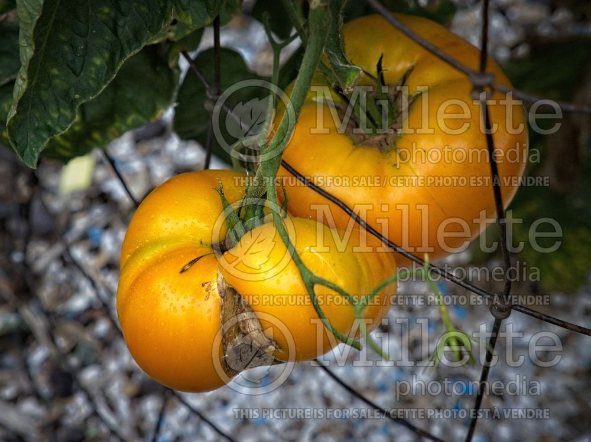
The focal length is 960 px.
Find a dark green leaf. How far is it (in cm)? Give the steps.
Position in the image: (120, 105)
Opposite edges: (54, 159), (167, 66)
Apparent span = √((167 - 54)² + (159 - 66)²) = 146 px
Actual span ≈ 6.4 cm
Distance = focal length × actual span / apparent span = 960 × 6.4 / 146 = 42.1 cm
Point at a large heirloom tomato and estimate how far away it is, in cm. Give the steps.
Position in the image: (249, 267)
Opposite edges: (119, 284), (393, 272)
Apparent span = √((393 - 119)² + (284 - 272)²) = 274 px
Actual span ≈ 9.7 cm
Distance = focal length × actual span / apparent span = 960 × 9.7 / 274 = 34.0 cm
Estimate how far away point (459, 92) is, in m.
0.364
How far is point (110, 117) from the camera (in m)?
0.419
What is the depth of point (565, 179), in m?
0.554
